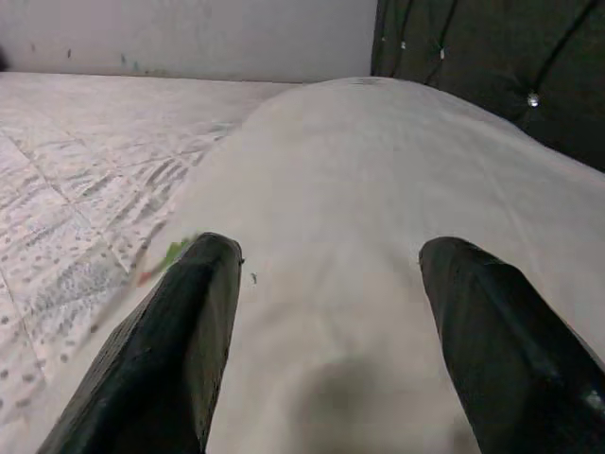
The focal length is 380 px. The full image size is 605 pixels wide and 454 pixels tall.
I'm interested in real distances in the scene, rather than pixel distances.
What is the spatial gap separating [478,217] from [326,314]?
0.09m

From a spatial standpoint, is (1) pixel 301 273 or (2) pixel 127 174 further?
(2) pixel 127 174

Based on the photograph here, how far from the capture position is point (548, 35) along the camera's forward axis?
34.9 cm

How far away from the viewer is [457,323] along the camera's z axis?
0.08 m

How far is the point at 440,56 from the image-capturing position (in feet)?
1.97

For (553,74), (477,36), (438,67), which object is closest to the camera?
(553,74)

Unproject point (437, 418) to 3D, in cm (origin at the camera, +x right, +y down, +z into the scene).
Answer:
(3.5, 5.1, 10.1)

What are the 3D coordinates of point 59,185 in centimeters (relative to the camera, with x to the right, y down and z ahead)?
(-35.7, -5.5, 57.1)

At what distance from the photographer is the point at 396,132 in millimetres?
273

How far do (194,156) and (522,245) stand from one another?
0.61 m

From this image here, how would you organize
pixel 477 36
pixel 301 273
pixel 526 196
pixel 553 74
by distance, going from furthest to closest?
pixel 477 36, pixel 553 74, pixel 526 196, pixel 301 273

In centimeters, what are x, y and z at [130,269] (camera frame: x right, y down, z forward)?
(-18.0, 4.8, 40.9)

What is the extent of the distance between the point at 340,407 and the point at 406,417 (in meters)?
0.02

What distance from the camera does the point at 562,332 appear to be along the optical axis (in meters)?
0.06

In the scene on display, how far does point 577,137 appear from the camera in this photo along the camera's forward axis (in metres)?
0.31

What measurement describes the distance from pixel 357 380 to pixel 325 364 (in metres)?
0.01

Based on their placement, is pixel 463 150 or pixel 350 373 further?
pixel 463 150

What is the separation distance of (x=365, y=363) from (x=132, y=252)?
375mm

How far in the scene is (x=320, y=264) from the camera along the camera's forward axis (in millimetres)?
163

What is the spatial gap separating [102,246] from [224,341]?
410 mm

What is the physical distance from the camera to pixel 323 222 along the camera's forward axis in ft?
0.62

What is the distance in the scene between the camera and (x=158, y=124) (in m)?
0.86

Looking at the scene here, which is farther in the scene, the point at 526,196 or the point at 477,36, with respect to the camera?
the point at 477,36
